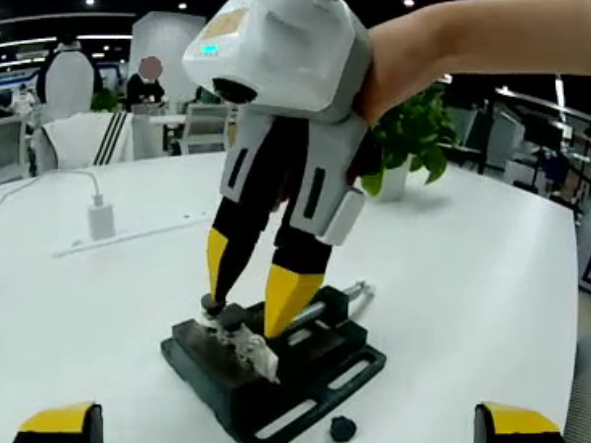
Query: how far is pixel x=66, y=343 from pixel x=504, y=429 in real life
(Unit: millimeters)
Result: 325 mm.
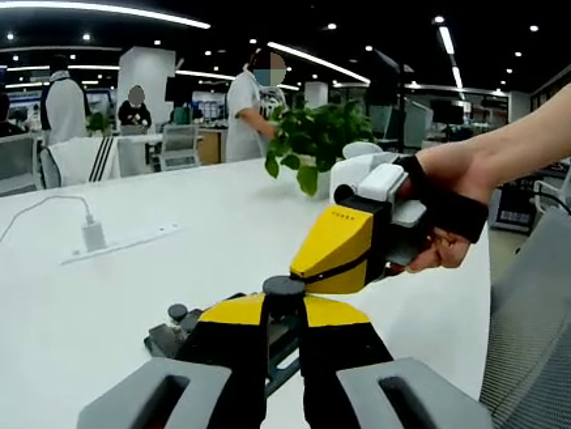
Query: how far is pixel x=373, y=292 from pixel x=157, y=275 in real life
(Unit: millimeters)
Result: 324 mm.
